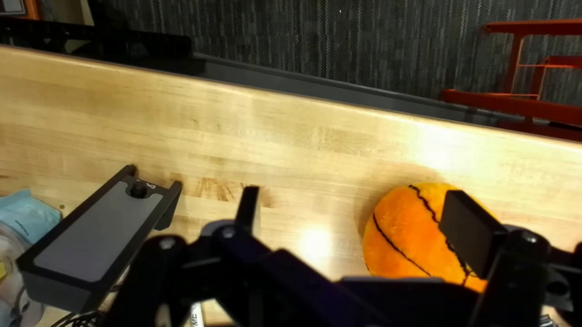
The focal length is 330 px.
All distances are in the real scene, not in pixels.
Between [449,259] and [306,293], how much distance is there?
0.885 ft

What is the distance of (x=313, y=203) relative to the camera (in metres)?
0.396

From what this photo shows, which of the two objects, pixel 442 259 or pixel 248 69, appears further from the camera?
pixel 248 69

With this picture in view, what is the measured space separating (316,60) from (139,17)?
82.5 centimetres

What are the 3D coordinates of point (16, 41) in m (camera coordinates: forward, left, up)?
(0.805, 0.662, 0.296)

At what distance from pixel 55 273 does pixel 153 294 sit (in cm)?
19.9

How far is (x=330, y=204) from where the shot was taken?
1.298 feet

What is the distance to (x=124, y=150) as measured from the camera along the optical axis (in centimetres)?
38.0

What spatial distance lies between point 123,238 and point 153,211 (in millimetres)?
48

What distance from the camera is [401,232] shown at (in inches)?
12.89

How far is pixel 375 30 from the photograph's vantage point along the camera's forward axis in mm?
1510

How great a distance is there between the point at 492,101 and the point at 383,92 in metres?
0.443

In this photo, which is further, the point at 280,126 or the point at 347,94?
the point at 347,94

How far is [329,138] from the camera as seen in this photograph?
373 mm

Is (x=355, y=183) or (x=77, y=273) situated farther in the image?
(x=355, y=183)

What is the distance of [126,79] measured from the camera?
1.172 feet

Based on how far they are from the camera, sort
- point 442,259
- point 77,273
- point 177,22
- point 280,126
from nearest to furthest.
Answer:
1. point 77,273
2. point 442,259
3. point 280,126
4. point 177,22

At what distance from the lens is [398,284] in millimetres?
93

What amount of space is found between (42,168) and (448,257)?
0.448 metres

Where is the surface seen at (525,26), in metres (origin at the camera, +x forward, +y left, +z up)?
(1.310, -0.919, 0.540)

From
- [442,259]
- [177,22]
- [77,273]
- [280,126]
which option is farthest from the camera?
[177,22]

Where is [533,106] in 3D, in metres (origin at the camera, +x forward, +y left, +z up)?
(1.106, -0.801, 0.191)

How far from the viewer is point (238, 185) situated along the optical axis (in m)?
0.390
